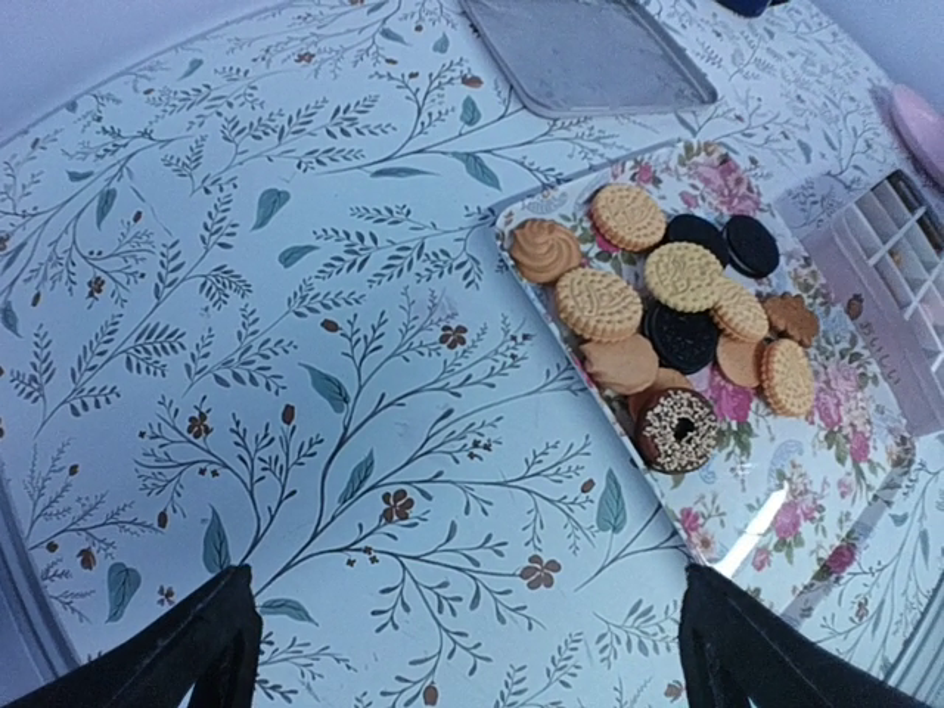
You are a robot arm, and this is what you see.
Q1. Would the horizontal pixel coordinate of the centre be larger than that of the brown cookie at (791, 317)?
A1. No.

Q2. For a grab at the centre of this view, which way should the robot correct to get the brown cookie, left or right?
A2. Right.

